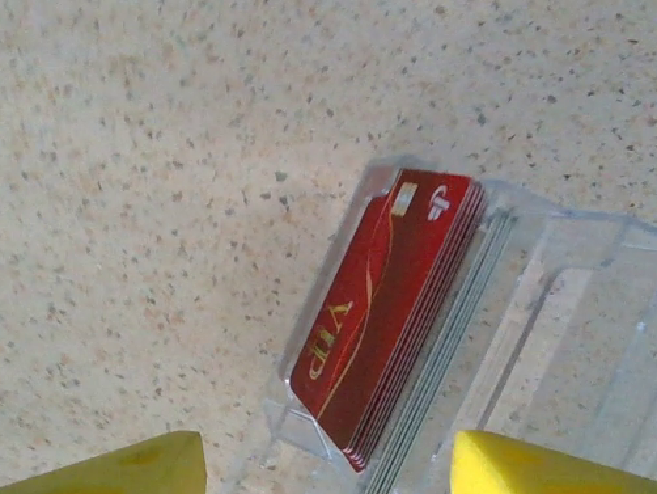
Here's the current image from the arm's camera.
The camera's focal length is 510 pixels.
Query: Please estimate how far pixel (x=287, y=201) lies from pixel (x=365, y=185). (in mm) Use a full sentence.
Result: Pixel (x=365, y=185) lies at a distance from pixel (x=287, y=201) of about 30 mm.
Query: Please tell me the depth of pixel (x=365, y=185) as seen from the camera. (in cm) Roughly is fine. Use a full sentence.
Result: The distance from the camera to pixel (x=365, y=185) is 19 cm.
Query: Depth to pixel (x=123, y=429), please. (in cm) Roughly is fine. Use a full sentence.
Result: Pixel (x=123, y=429) lies at roughly 19 cm from the camera.
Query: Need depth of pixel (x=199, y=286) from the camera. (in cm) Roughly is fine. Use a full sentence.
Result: Pixel (x=199, y=286) has a depth from the camera of 19 cm.
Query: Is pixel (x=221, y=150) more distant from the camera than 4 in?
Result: yep
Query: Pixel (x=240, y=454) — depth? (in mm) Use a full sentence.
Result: The distance between the lens and pixel (x=240, y=454) is 193 mm.
